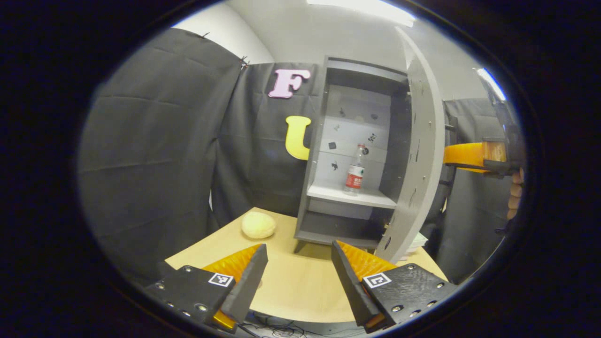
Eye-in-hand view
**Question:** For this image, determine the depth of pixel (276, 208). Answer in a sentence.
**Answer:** In camera coordinates, pixel (276, 208) has a depth of 100.7 centimetres.

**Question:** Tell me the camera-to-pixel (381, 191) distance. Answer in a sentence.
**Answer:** Relative to the camera, pixel (381, 191) sits at a depth of 69.0 centimetres.

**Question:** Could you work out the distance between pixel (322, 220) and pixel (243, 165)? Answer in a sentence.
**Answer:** Pixel (243, 165) lies at a distance from pixel (322, 220) of about 66.5 centimetres.

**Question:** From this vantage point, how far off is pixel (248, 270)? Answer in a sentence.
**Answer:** Pixel (248, 270) lies at roughly 8.8 centimetres from the camera.

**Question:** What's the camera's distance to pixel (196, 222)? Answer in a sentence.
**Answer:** Relative to the camera, pixel (196, 222) sits at a depth of 83.7 centimetres.

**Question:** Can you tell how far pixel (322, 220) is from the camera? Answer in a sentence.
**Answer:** The camera sees pixel (322, 220) at a depth of 70.8 centimetres.

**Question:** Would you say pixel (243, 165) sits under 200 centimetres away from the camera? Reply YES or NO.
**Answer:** YES

